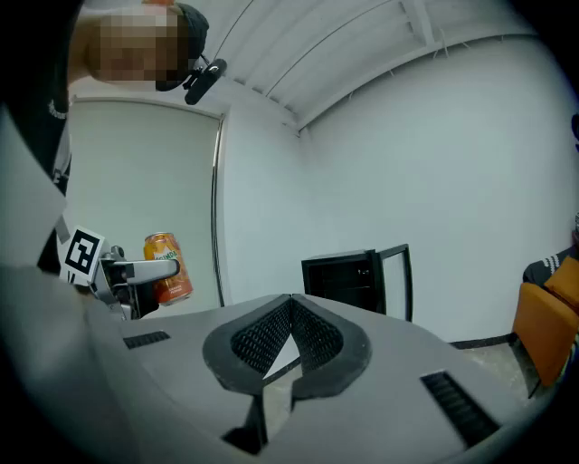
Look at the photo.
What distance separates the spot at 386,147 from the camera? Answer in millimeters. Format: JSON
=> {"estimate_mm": 1024}
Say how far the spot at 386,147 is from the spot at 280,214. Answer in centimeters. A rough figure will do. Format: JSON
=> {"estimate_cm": 121}
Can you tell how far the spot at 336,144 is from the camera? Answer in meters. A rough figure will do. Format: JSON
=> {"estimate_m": 1.40}
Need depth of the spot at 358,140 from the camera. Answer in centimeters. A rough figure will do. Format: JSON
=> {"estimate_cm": 122}
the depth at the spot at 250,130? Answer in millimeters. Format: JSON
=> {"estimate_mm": 1193}
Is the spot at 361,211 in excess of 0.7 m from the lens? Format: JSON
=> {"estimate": true}
